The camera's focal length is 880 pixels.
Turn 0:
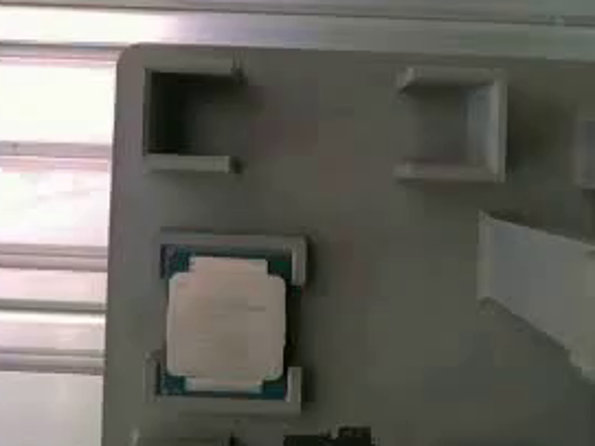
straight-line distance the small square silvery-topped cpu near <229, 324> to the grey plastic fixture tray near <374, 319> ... 5.6 cm.
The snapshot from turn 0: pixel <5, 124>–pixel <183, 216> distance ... 8.0 cm.
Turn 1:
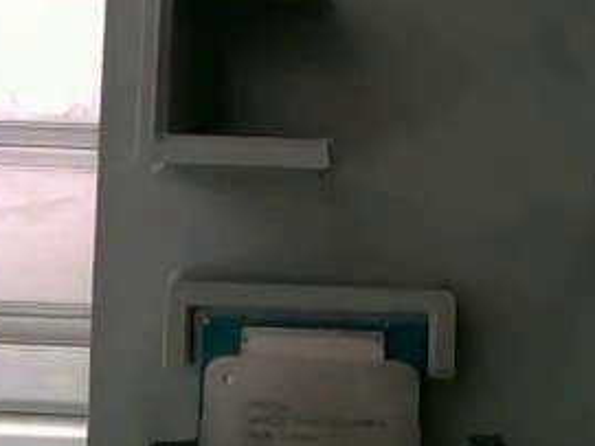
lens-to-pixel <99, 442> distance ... 19.0 cm.
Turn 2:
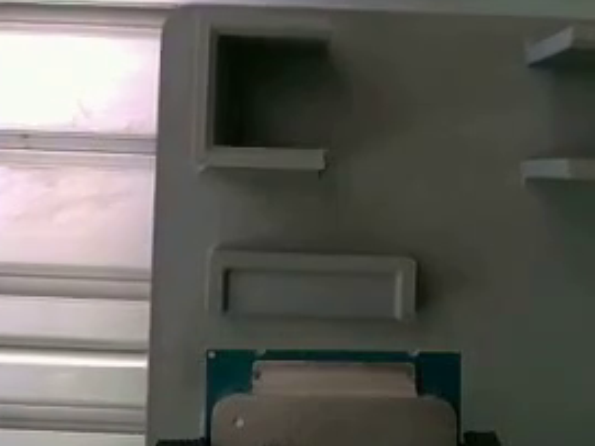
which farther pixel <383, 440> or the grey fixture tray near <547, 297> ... The grey fixture tray near <547, 297>.
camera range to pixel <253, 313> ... 25.2 cm.
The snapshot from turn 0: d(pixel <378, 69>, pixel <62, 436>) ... 18.8 cm.
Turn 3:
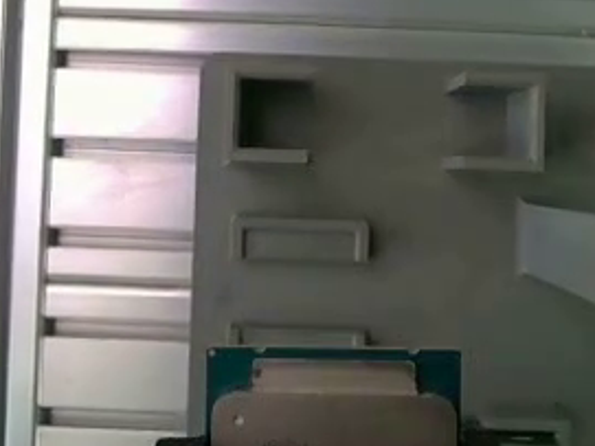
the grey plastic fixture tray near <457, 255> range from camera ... 38.8 cm.
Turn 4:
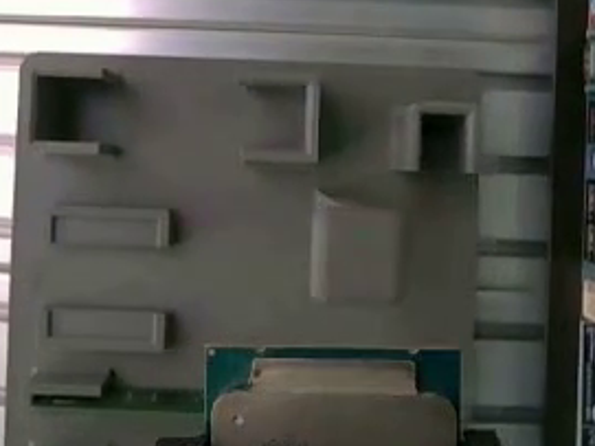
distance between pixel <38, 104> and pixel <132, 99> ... 5.0 cm.
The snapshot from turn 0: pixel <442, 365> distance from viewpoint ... 34.1 cm.
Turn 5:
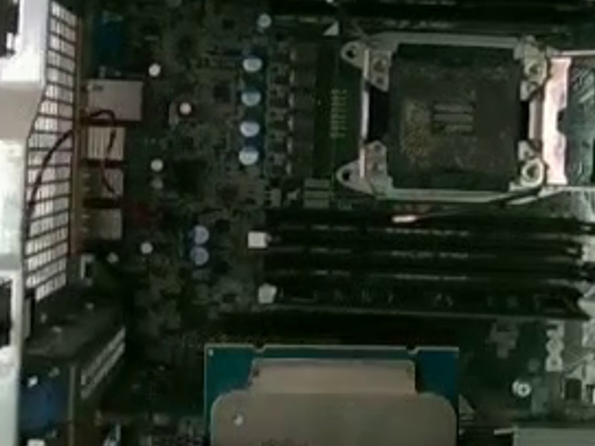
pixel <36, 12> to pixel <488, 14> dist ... 21.5 cm.
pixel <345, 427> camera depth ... 15.5 cm.
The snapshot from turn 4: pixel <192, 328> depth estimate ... 41.5 cm.
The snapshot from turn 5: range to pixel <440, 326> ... 39.5 cm.
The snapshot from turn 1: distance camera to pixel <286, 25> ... 18.4 cm.
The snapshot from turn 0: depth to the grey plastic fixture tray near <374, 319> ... 33.9 cm.
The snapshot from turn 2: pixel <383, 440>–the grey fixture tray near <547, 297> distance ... 12.2 cm.
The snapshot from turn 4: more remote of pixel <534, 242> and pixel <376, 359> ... Pixel <534, 242>.
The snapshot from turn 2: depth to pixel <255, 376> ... 16.5 cm.
